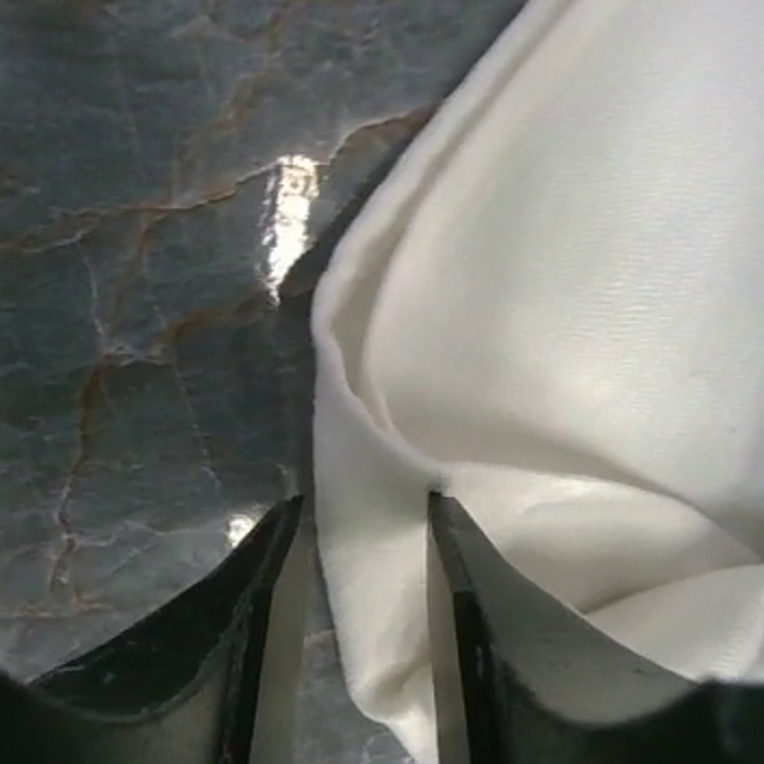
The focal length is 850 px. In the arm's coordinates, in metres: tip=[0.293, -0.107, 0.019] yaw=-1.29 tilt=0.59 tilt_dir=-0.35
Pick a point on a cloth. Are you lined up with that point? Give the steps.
Cloth: pixel (697, 291)
Spot straight below the gripper: (345, 493)
Gap right in the picture ≈ 0.077 m
Gap up in the picture ≈ 0.030 m
Picture right, in the arm's axes = (cos(yaw), sin(yaw)) = (cos(-1.29), sin(-1.29)) = (0.277, -0.961)
Picture up, in the arm's axes = (-sin(yaw), cos(yaw)) = (0.961, 0.277)
Move = gap right · picture right + gap up · picture up = 0.077 · (0.277, -0.961) + 0.030 · (0.961, 0.277) = (0.050, -0.066) m
Target = tip + move = (0.293, -0.107) + (0.050, -0.066) = (0.343, -0.173) m
Length of the move = √(0.050² + (-0.066)²) = 0.083 m
Lined up (within 0.02 m)? 0.083 ≥ 0.02, so no
